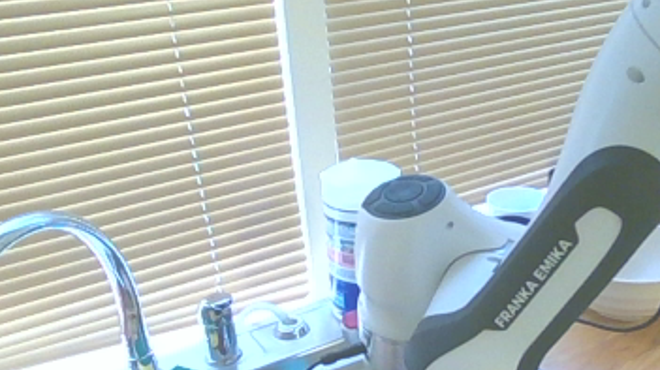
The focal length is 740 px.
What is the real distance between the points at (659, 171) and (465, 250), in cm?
19.9
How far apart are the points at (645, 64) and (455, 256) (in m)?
0.235
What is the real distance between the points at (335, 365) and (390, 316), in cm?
8.5
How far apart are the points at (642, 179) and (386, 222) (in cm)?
21.9
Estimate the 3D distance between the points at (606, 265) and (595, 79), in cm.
12.0
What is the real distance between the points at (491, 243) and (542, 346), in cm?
11.8
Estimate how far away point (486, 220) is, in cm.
62.5
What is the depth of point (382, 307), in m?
0.646
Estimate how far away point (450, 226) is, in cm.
60.5
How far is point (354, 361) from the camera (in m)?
0.703
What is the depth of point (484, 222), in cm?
62.1
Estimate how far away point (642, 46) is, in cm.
44.8
